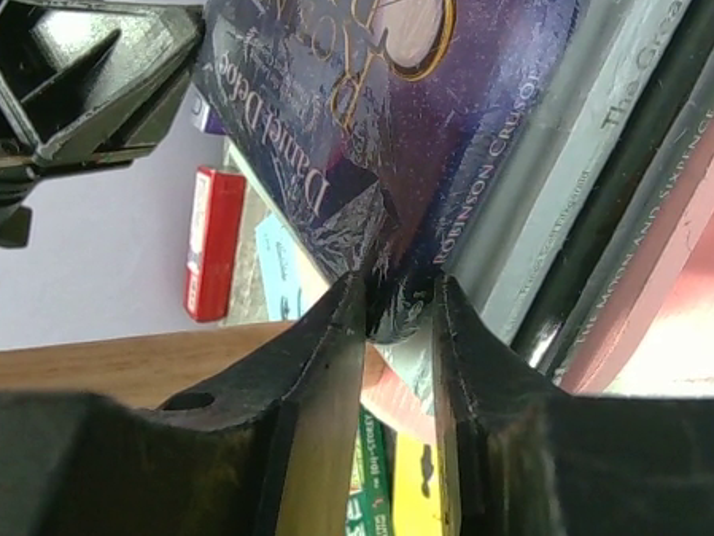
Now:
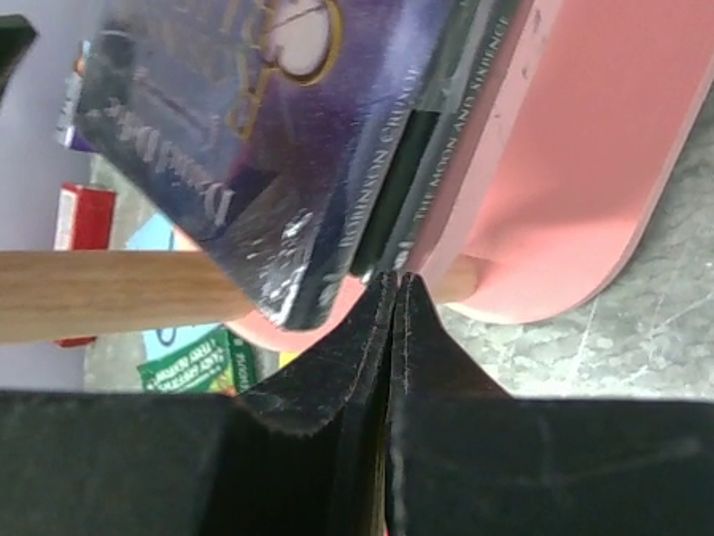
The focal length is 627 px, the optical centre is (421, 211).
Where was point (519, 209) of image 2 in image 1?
hidden
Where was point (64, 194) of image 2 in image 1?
[199, 178]
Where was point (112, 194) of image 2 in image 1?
[242, 179]
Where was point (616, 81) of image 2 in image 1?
out of view
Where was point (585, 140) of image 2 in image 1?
out of view
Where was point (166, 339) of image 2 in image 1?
hidden
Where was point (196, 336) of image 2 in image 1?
hidden
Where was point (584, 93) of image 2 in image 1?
out of view
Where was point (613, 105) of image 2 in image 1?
out of view
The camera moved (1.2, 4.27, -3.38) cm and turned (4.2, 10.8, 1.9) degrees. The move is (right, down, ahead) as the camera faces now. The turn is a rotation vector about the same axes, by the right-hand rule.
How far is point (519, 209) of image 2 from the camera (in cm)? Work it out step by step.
Match in image 1: hidden, so can't triangulate
Depth ≈ 37.2 cm
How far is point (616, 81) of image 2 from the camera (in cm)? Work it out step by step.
Match in image 1: out of view, so can't triangulate
Depth ≈ 34.2 cm
